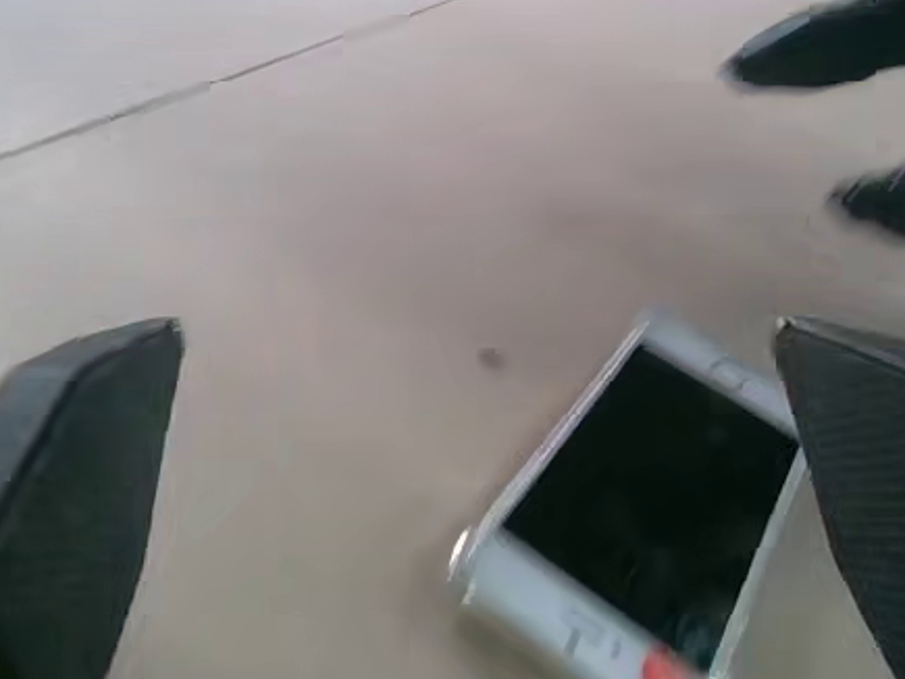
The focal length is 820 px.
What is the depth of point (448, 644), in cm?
15.9
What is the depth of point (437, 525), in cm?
18.1
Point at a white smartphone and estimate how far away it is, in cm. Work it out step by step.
Pixel: (621, 555)
Opposite edges: (543, 442), (757, 591)
Apparent size = sqrt((757 - 543)^2 + (591 - 442)^2) = 261 px
Real size: about 5.7 cm
Distance = focal length * real size / apparent size = 820 * 5.7 / 261 = 17.9 cm
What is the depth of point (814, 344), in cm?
9.3
